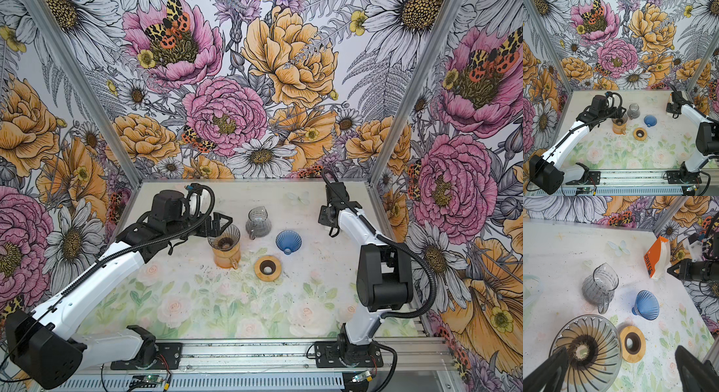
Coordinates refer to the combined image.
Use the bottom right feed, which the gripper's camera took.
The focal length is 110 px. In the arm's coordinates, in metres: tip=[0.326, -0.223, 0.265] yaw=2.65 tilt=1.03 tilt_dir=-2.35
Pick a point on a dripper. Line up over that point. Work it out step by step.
Dripper: at (588, 340)
Spot straight below the gripper: (585, 355)
Error right in the image ≈ -0.002 m
Error up in the image ≈ 0.024 m
Image right, in the arm's axes = (cos(yaw), sin(yaw)) = (cos(2.65), sin(2.65)) = (-0.882, 0.472)
Image up, in the arm's axes = (-sin(yaw), cos(yaw)) = (-0.472, -0.882)
Move = error right * image right + error up * image up = -0.002 * (-0.882, 0.472) + 0.024 * (-0.472, -0.882) = (-0.010, -0.022) m
Goal = tip + move = (0.326, -0.223) + (-0.010, -0.022) = (0.316, -0.245) m
Distance to move = sqrt((-0.010)^2 + (-0.022)^2) = 0.024 m
Already lined up (within 0.02 m)? 0.024 >= 0.02, so no
